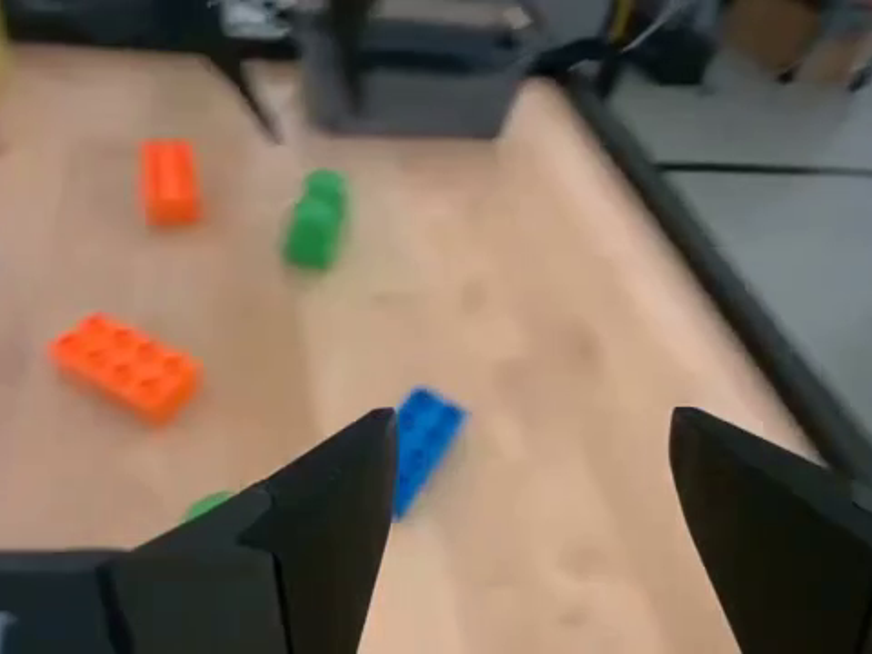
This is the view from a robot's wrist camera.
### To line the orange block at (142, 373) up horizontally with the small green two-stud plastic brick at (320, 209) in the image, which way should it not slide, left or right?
left

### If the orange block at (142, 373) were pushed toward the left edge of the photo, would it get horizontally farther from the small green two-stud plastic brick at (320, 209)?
yes

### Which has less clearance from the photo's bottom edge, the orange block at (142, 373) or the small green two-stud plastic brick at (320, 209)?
the orange block

